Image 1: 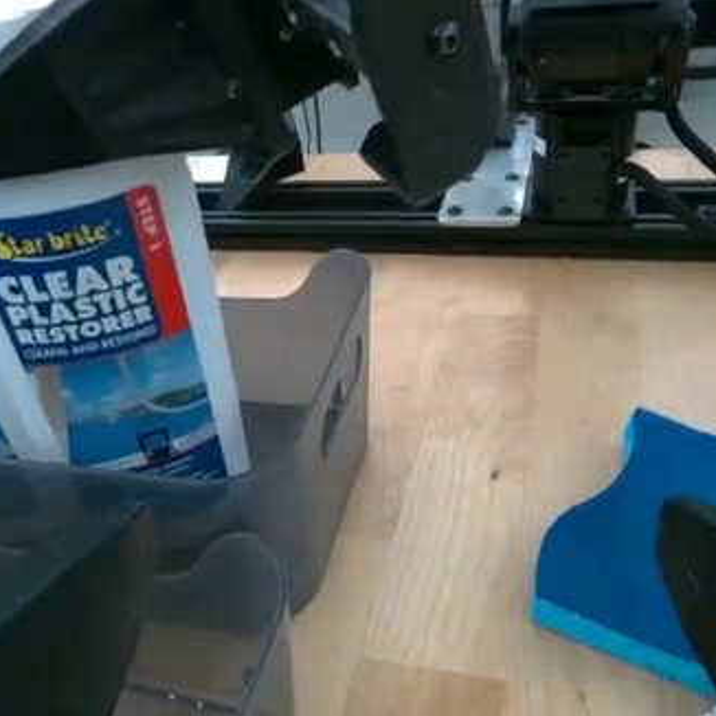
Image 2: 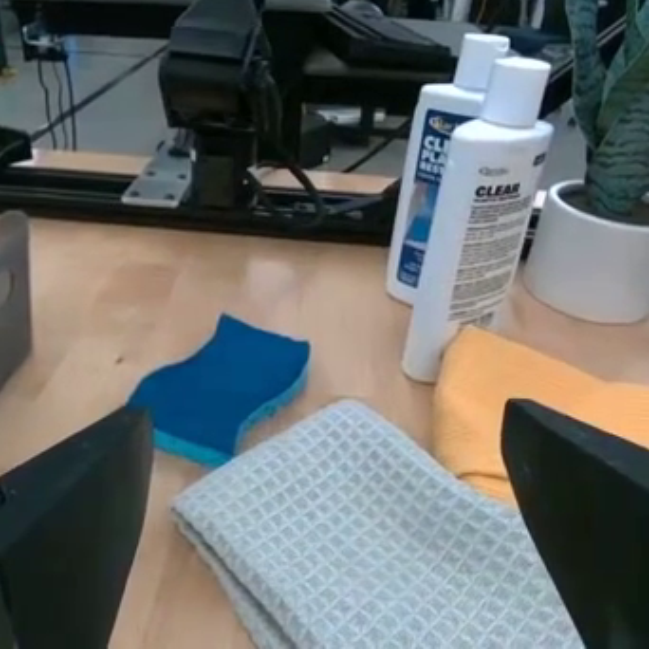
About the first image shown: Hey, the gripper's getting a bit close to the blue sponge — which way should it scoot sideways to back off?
left
